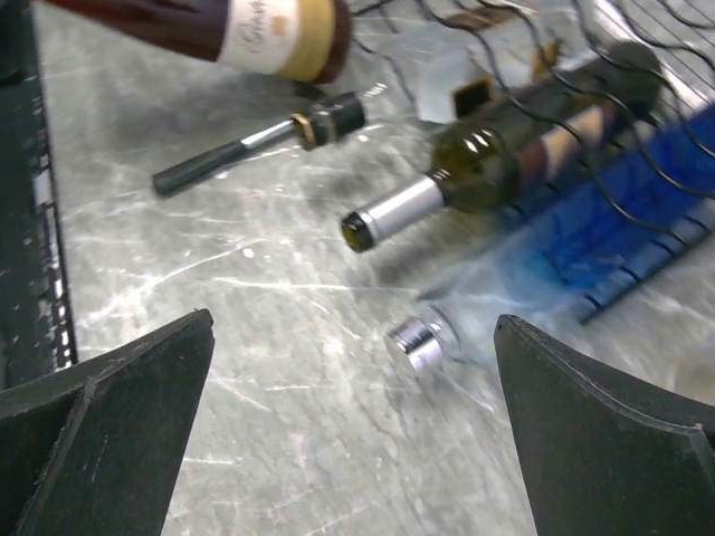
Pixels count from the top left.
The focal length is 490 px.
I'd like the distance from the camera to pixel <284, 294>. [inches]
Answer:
Approx. 14.4 in
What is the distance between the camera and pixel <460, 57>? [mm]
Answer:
Approx. 364 mm
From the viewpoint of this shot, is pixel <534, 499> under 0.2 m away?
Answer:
Yes
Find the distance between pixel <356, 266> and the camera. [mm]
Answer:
Approx. 377 mm
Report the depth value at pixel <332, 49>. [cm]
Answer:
Approx. 39.5 cm
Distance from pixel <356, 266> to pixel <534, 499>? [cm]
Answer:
Approx. 27.4 cm
